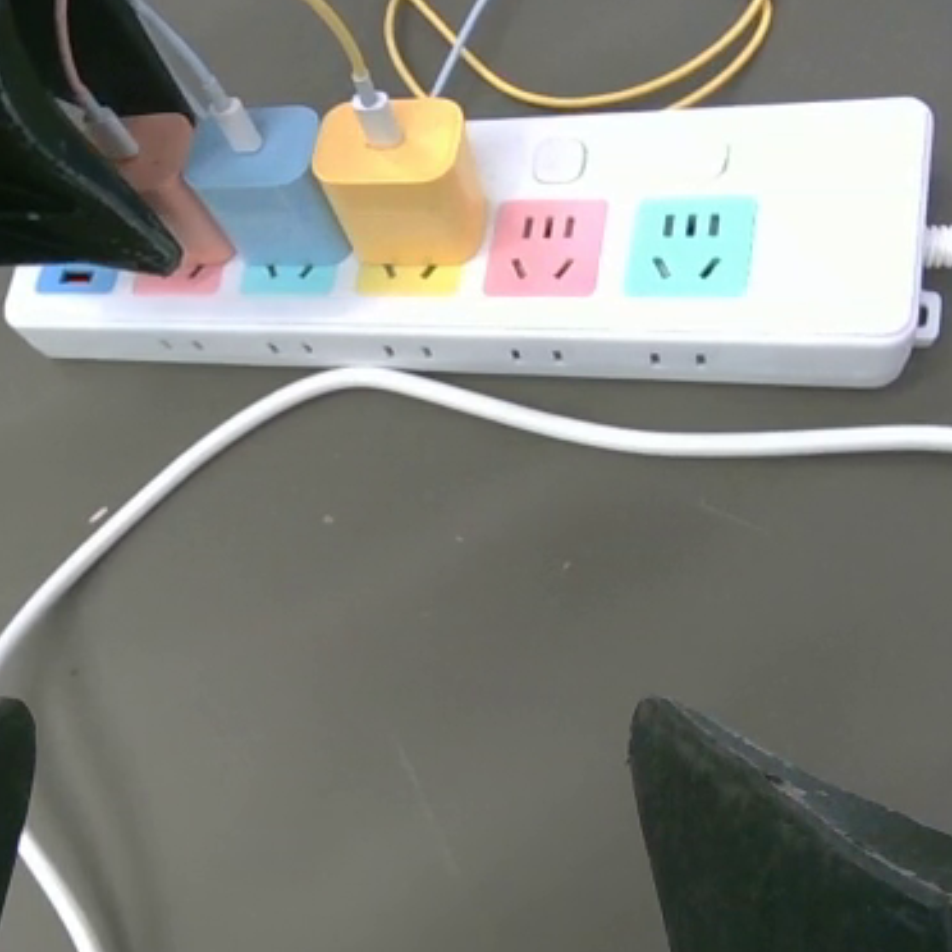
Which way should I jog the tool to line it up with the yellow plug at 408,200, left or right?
right
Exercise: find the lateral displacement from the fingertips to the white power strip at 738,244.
right: 11.3cm
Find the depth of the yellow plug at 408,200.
28.3cm
